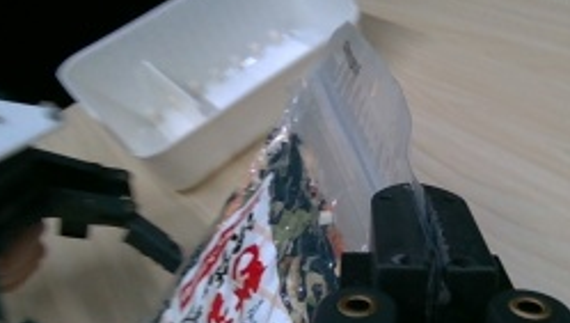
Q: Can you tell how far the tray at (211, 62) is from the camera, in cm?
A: Roughly 52.6 cm.
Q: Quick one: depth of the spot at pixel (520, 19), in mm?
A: About 428 mm from the camera.
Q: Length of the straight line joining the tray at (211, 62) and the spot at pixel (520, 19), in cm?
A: Straight line: 30.2 cm.
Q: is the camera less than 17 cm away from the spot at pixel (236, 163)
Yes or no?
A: No
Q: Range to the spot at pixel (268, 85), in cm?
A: Around 41.6 cm.
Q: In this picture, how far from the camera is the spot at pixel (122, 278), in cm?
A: 38.2 cm or so.
